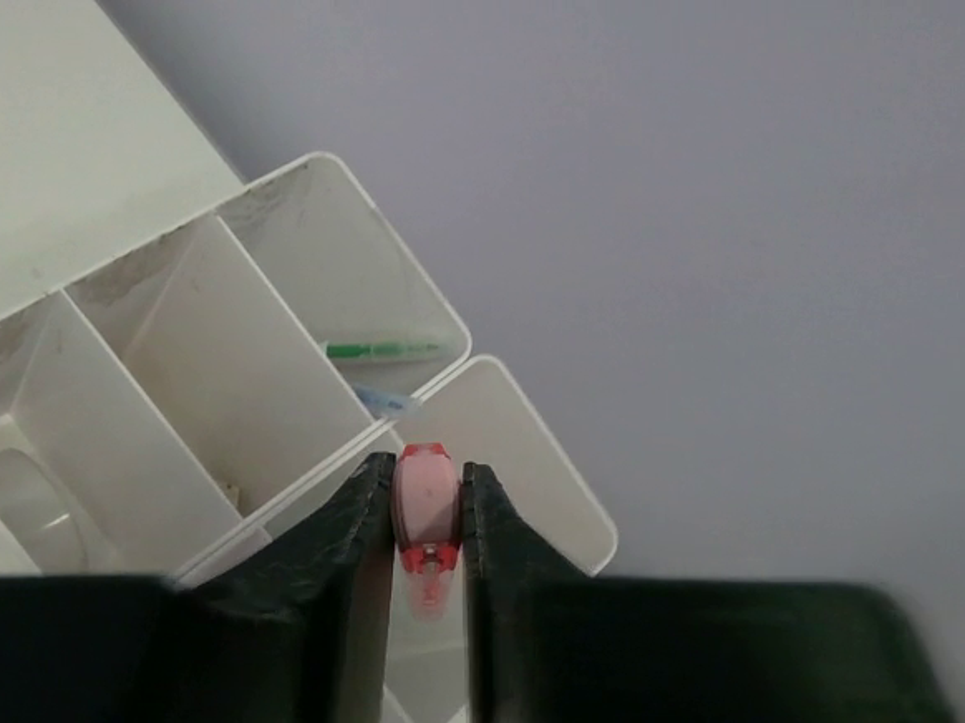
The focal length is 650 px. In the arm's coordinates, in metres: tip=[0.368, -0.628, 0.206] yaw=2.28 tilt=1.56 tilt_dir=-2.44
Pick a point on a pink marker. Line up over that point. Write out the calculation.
Pink marker: at (425, 480)
Where the gripper would land: (152, 652)
Offset right in the picture ≈ -0.011 m (measured parallel to the ground, though from here the point appears right of the landing spot)
Offset up in the picture ≈ -0.011 m (measured parallel to the ground, though from here the point appears above the landing spot)
Picture right, in the arm's axes = (cos(yaw), sin(yaw)) = (cos(2.28), sin(2.28)) = (-0.651, 0.759)
Picture up, in the arm's axes = (-sin(yaw), cos(yaw)) = (-0.759, -0.651)
Move = offset right · picture right + offset up · picture up = -0.011 · (-0.651, 0.759) + (-0.011) · (-0.759, -0.651) = (0.016, -0.001) m
Target = tip + move = (0.368, -0.628) + (0.016, -0.001) = (0.384, -0.629) m
Length of the move = √(0.016² + (-0.001)²) = 0.016 m
Lined up to begin with (within 0.02 m)? 0.016 < 0.02, so yes
